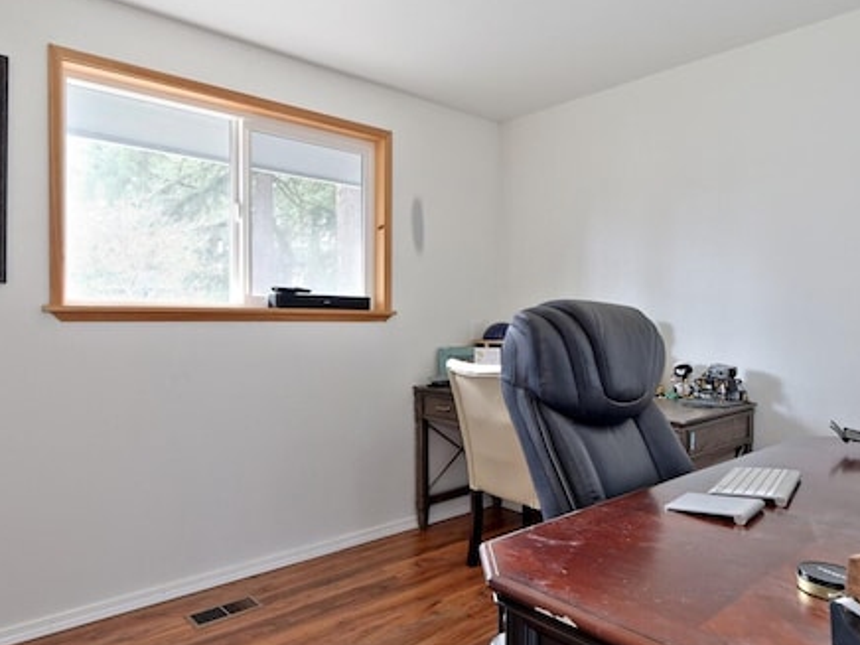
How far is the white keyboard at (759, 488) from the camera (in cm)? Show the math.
Endpoints: (707, 492), (800, 473)
True span ~ 19.5 cm
Apparent span = sqrt((800 - 707)**2 + (492 - 473)**2) = 95 px
Focal length ~ 610 px
Depth = focal length * true span / apparent span = 610 * 19.5 / 95 = 125.2 cm
